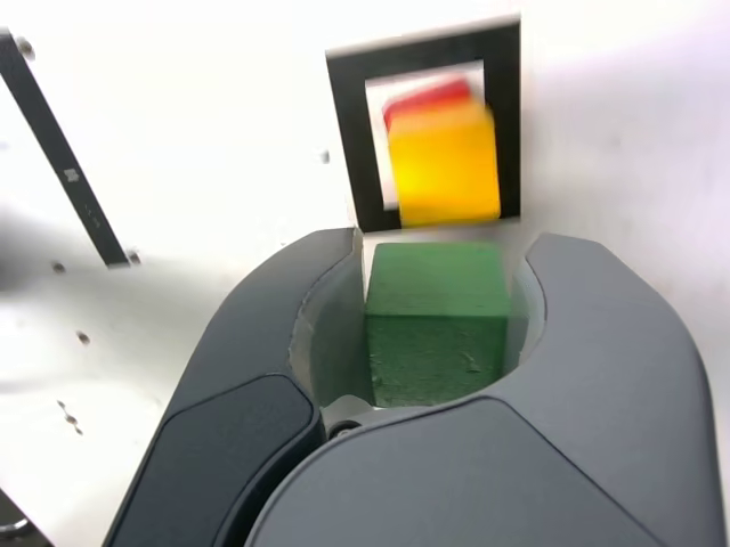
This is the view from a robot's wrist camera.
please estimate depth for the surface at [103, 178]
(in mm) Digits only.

284

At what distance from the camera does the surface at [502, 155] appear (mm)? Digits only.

246

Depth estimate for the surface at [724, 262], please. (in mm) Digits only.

263

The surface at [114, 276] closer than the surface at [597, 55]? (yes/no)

No

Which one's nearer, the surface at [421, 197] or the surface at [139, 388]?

surface at [421, 197]

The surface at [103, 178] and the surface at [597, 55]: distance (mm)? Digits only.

293

